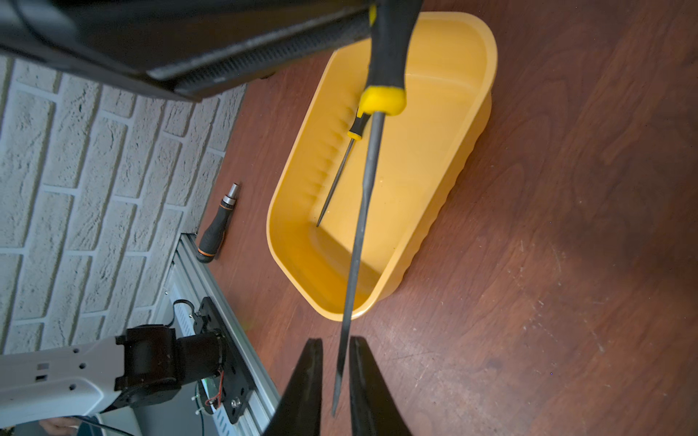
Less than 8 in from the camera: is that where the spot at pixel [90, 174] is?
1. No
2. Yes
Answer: 1
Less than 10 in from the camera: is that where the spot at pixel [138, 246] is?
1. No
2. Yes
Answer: 1
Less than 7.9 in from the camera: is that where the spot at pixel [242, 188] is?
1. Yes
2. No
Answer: 2
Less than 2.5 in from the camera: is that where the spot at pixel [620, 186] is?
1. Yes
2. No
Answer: 2
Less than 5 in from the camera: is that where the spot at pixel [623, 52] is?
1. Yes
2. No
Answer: 2
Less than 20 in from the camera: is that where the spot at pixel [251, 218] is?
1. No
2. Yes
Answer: 2
